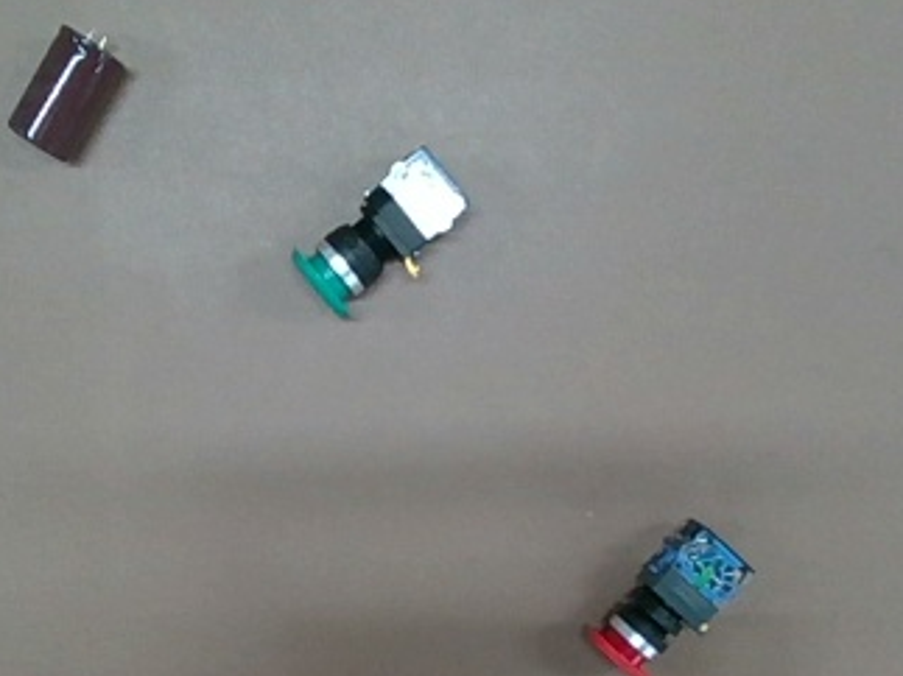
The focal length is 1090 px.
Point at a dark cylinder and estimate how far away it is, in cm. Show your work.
Position in the image: (74, 85)
Opposite edges: (40, 145), (98, 43)
Size in pixels = sqrt((98 - 40)**2 + (145 - 43)**2) = 117 px
Physical size ~ 5.1 cm
Distance = focal length * physical size / size in pixels = 1090 * 5.1 / 117 = 47.5 cm
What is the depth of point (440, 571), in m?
0.539
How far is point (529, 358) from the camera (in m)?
0.517
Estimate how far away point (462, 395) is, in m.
0.520
